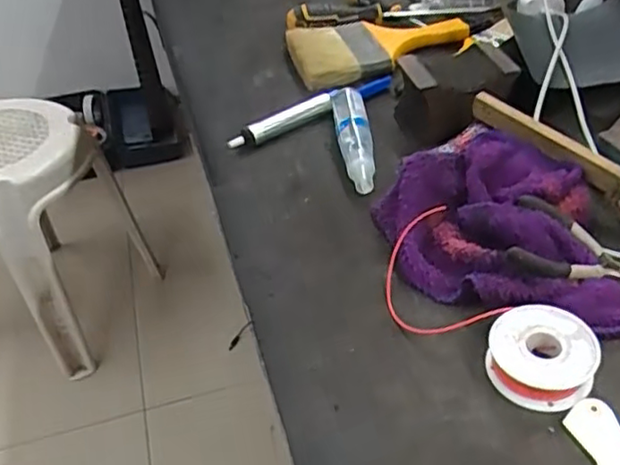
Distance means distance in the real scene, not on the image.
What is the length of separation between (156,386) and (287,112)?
892mm

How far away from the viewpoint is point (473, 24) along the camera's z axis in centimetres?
74.4

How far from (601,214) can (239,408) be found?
963mm

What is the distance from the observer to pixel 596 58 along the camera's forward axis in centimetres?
70.8

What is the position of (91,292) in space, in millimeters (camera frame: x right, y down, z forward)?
(-533, 148, 1661)

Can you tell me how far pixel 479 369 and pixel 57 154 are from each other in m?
0.998

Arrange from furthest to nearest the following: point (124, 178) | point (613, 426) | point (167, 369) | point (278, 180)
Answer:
point (124, 178)
point (167, 369)
point (278, 180)
point (613, 426)

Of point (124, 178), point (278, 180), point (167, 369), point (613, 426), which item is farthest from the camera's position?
point (124, 178)

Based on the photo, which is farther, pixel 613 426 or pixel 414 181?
pixel 414 181

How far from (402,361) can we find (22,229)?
963 mm

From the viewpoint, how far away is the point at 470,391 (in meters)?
0.384

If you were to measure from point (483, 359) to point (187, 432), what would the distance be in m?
1.039

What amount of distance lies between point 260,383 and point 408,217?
881 millimetres

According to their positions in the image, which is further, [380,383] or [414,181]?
[414,181]

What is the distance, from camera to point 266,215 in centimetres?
54.7

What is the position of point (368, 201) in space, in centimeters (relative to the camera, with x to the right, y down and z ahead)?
(4.6, -2.5, 52.5)

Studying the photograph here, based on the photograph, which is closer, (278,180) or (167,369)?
(278,180)

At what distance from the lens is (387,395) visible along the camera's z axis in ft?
1.266

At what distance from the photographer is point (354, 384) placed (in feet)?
1.293

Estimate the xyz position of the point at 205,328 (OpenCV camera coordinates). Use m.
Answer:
(-0.219, 0.202, 1.407)

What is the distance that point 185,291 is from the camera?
59.36 inches

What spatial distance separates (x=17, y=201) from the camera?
1.155 metres

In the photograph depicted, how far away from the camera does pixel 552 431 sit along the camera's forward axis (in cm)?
35.9
